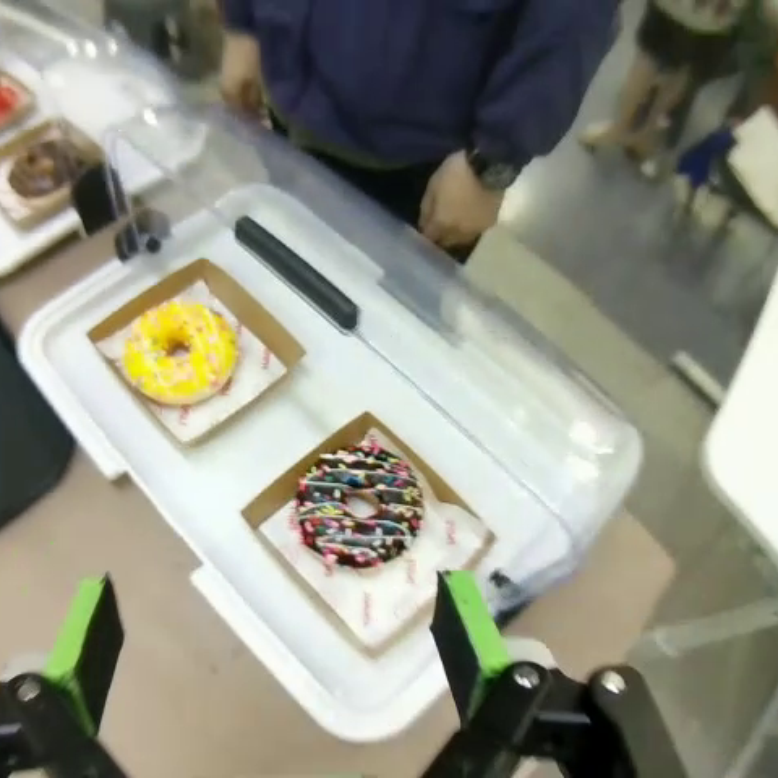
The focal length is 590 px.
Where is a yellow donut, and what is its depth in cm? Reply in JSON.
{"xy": [180, 347], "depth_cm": 48.2}
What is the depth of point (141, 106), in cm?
39.0
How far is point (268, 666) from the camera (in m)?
0.366
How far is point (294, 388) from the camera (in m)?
0.489
